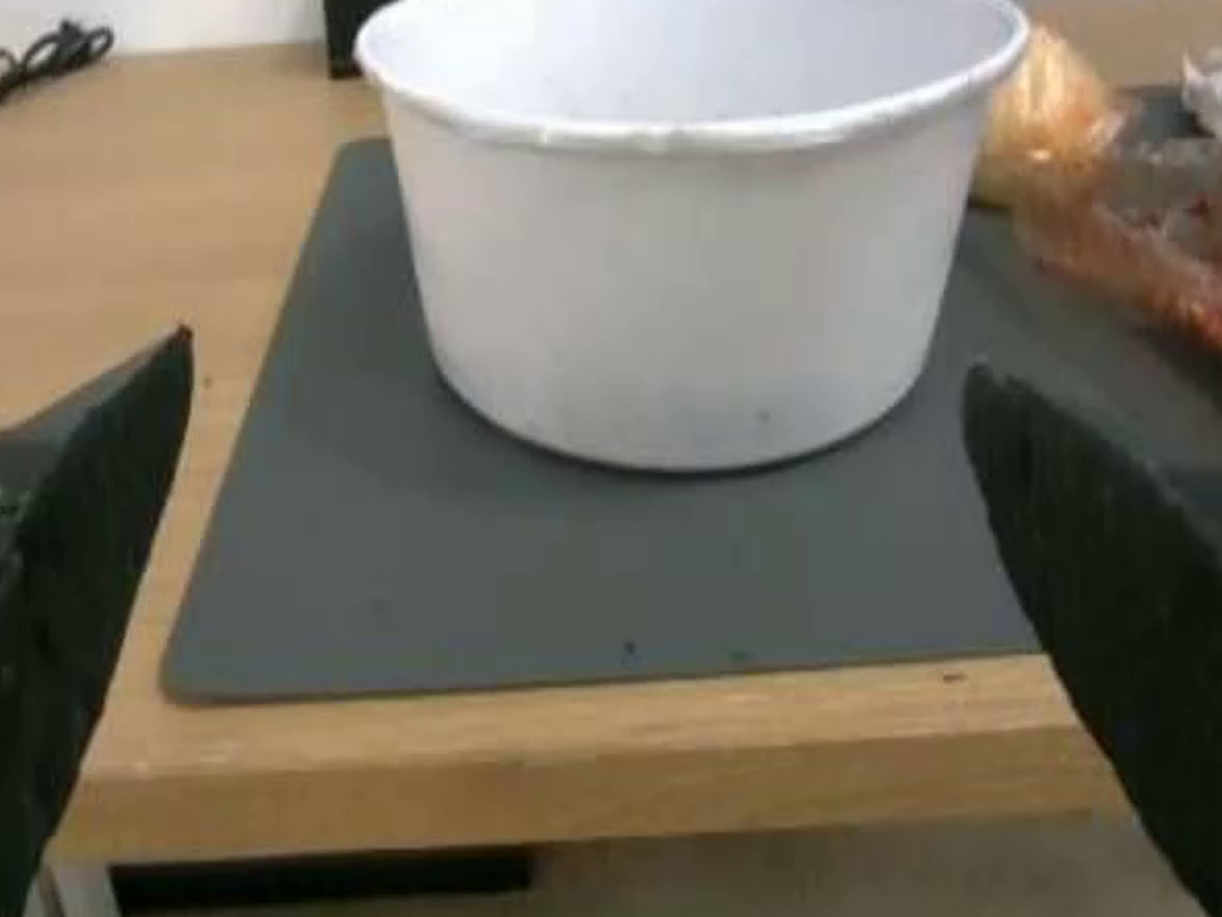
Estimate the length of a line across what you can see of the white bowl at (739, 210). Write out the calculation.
Real size ≈ 17.6 cm
Edge pixels: (403, 210), (962, 210)
Size in the image = 962 - 403 = 559 px
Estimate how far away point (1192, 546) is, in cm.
8.6
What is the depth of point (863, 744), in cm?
24.4
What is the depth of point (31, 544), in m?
0.089
